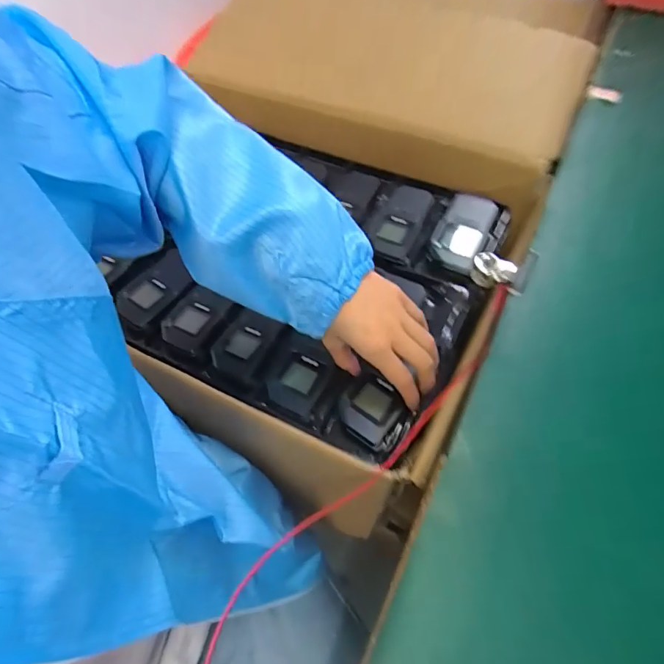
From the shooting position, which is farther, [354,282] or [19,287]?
[354,282]

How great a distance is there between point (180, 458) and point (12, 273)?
0.195 metres

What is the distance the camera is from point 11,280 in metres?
0.177

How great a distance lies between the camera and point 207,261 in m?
0.343

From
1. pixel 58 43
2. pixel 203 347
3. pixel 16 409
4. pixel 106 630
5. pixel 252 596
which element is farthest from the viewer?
pixel 203 347

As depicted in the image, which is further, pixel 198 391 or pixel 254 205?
pixel 198 391

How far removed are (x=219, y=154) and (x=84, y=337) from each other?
18.1cm

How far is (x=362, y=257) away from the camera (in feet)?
1.162

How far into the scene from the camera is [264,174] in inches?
12.89

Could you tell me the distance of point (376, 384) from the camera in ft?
1.360

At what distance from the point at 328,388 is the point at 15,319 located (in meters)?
0.277

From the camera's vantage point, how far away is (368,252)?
36.1cm

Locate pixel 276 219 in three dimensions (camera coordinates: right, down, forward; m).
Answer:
(-0.043, -0.086, 0.326)

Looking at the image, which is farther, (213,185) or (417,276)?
(417,276)

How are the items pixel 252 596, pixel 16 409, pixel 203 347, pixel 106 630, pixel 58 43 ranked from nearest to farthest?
1. pixel 16 409
2. pixel 106 630
3. pixel 58 43
4. pixel 252 596
5. pixel 203 347

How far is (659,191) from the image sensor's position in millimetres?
440

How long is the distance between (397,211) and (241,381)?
0.282 metres

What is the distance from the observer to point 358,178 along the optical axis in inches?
21.77

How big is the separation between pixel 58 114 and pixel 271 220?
14.1 cm

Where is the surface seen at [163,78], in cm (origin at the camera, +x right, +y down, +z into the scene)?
(-12.6, -19.0, 32.5)

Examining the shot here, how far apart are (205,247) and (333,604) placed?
367mm

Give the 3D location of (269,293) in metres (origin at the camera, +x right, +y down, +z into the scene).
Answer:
(-0.053, -0.033, 0.362)

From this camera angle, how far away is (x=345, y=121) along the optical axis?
0.571 metres
